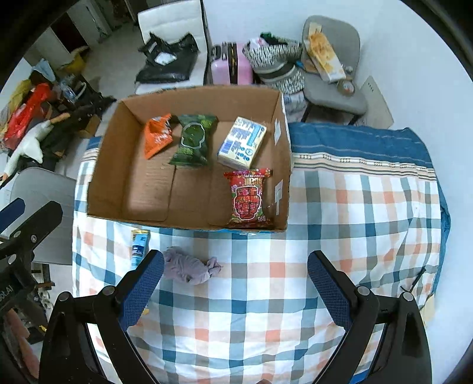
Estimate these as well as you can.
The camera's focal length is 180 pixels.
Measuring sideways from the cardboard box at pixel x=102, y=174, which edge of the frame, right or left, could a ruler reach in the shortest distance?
Left
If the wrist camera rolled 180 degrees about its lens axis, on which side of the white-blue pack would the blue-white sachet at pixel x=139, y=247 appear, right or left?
Right
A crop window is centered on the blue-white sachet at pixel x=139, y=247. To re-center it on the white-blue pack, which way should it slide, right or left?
Right
